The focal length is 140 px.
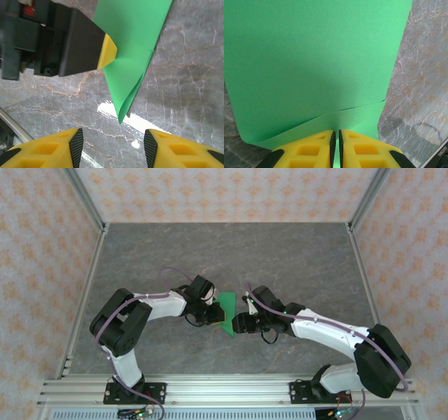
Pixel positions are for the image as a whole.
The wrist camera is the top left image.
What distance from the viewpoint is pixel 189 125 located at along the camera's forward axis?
133mm

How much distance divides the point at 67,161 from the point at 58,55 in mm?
87

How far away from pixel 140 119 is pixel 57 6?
13.7 centimetres

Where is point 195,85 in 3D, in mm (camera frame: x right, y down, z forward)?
(78, 3, 130)

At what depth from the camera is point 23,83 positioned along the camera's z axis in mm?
273

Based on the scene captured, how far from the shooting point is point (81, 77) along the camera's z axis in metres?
0.198

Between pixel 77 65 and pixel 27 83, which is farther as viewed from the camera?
pixel 27 83

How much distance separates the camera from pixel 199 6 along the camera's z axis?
0.126m

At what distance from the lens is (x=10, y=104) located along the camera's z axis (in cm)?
30.1

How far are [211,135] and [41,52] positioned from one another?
167mm

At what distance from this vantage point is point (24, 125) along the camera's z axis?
277 mm

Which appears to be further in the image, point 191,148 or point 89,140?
point 89,140

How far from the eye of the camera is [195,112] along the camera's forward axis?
0.427 ft

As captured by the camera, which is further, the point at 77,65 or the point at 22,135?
the point at 22,135

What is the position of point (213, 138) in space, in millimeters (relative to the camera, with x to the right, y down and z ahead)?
(92, 51, 124)

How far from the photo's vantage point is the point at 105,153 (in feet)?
0.602

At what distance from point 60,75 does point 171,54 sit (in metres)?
0.110
